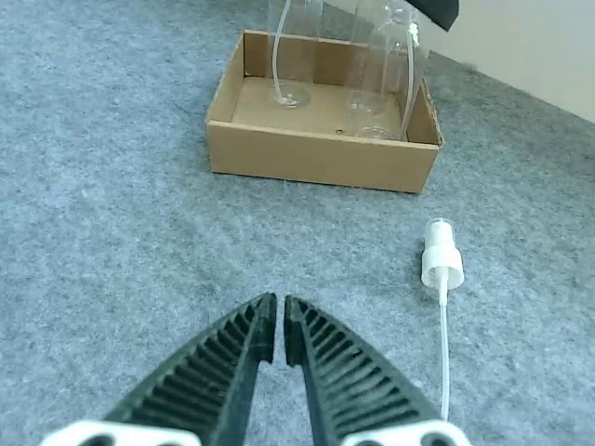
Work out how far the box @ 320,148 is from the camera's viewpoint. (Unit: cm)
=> 27.6 cm
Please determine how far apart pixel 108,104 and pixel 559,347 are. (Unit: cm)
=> 36.2 cm
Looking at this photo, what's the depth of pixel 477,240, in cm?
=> 27.6 cm
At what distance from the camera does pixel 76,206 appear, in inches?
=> 10.4 in
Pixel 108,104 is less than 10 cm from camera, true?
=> No
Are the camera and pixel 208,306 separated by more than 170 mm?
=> Yes
